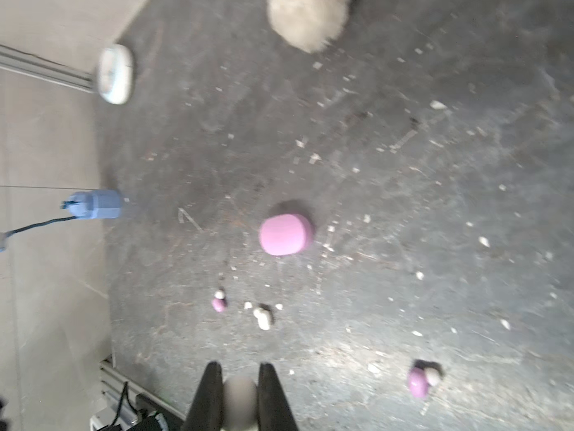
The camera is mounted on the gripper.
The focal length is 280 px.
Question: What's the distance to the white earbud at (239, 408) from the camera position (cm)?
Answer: 8.4 centimetres.

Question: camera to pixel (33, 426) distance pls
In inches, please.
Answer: 21.5 inches.

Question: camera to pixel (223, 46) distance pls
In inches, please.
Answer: 14.9 inches.

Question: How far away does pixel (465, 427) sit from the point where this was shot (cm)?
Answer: 24.5 centimetres.

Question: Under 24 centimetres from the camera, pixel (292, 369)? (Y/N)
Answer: N.

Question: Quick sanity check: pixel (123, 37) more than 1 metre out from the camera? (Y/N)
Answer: N.

